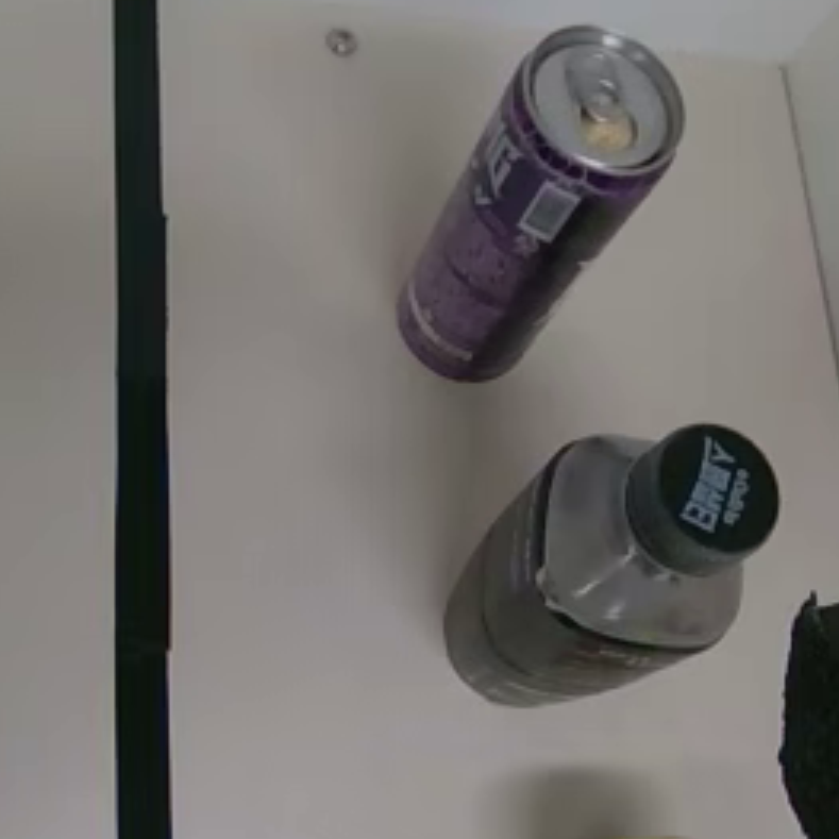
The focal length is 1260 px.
Edge to edge, how wide is the can @ (x=579, y=141) in centimeters? -> 5.1 centimeters.
How far are the can @ (x=579, y=141) and the bottle @ (x=607, y=579) from each other in centimeters? -> 13.5 centimeters.
